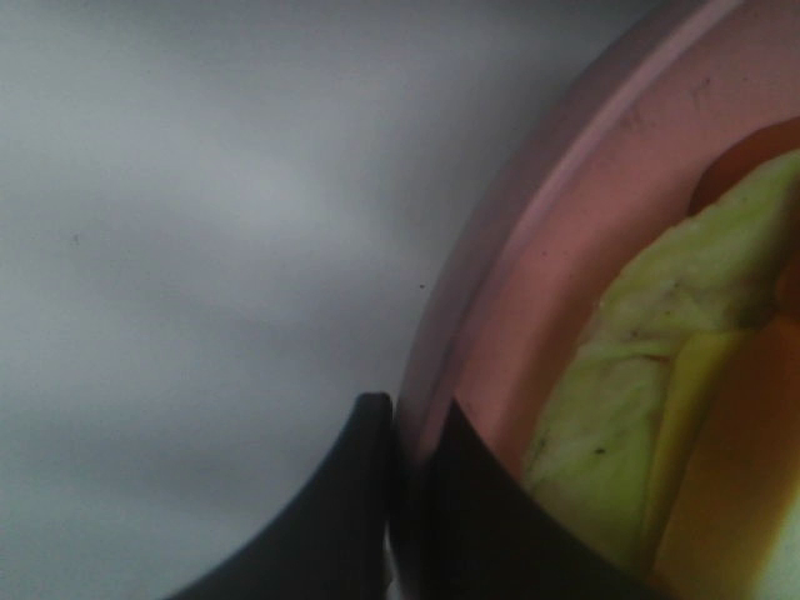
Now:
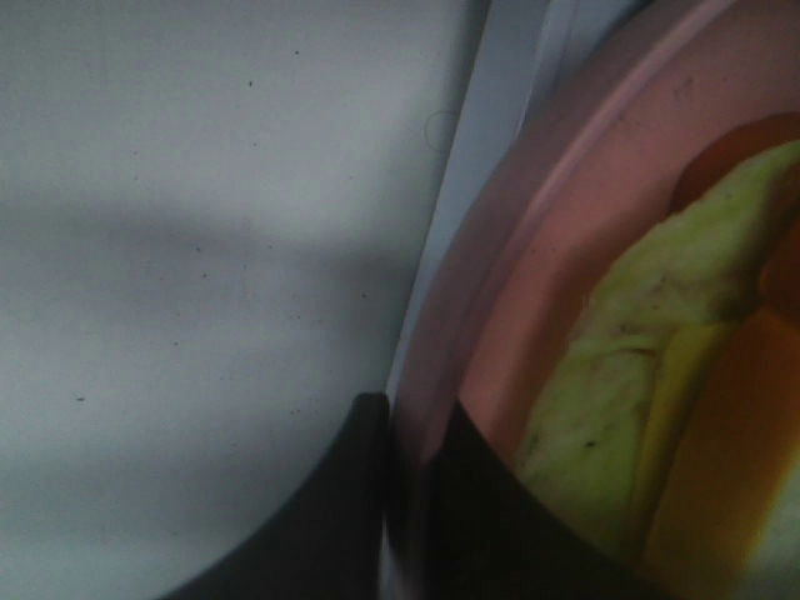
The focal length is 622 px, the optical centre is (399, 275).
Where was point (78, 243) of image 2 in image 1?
[467, 177]
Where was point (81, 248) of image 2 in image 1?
[467, 181]
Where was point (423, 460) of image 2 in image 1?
on the gripper
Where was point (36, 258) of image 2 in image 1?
[441, 180]
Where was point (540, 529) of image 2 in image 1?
on the gripper
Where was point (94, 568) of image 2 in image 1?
hidden
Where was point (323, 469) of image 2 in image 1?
on the gripper
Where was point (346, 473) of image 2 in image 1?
on the gripper
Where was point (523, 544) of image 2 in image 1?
on the gripper
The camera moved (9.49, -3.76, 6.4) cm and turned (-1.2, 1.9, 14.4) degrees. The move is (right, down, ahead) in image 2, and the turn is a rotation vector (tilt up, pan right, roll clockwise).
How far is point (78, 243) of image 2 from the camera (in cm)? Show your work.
Match in image 1: (467, 177)
Lens distortion: small
With the camera's turn undone = (467, 177) rotated by (1.2, -1.9, -14.4) degrees = (418, 153)
Parallax in x = 418 - 78 = 340 px
Pixels from centre = 418 - 399 = 19 px
Depth = (focal length · move right - pixels from centre · move ahead) / parallax = (622 · 9.49 - 19 · 6.4) / 340 = (5902.78 - 121.6) / 340 = 5781.18 / 340 = 17.0 cm
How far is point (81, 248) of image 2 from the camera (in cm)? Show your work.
Match in image 1: (467, 181)
Lens distortion: small
With the camera's turn undone = (467, 181) rotated by (1.2, -1.9, -14.4) degrees = (419, 157)
Parallax in x = 419 - 81 = 338 px
Pixels from centre = 419 - 399 = 20 px
Depth = (focal length · move right - pixels from centre · move ahead) / parallax = (622 · 9.49 - 20 · 6.4) / 338 = (5902.78 - 128) / 338 = 5774.78 / 338 = 17.1 cm
